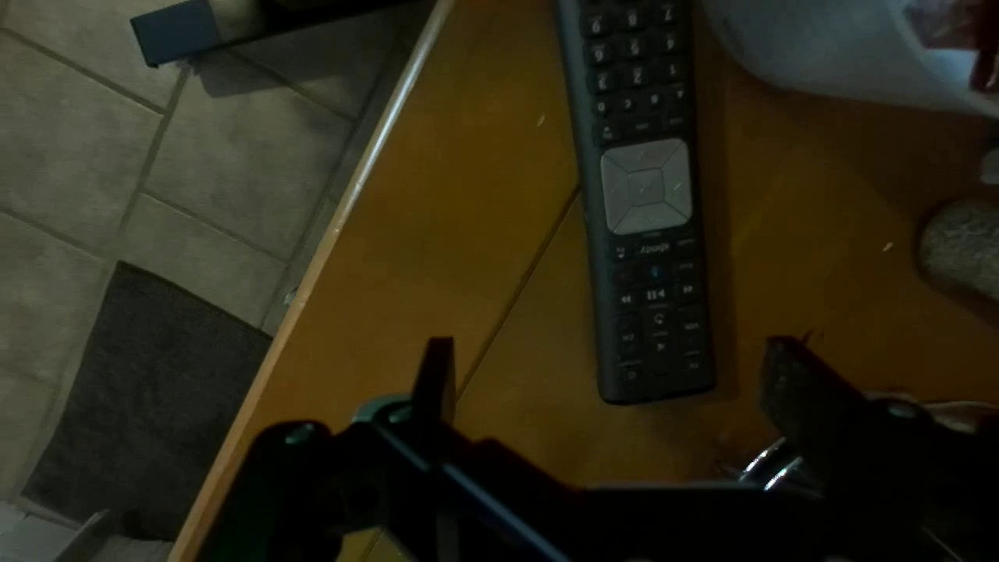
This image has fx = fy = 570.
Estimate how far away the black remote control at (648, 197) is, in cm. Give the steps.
Physical span ≈ 4.5 cm
Edges: (583, 203), (697, 194)
Apparent span = sqrt((697 - 583)^2 + (203 - 194)^2) = 114 px
Depth = focal length * physical span / apparent span = 570 * 4.5 / 114 = 22.5 cm
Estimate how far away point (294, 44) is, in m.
1.009
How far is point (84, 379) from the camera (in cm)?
117.6
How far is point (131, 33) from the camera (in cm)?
100.3
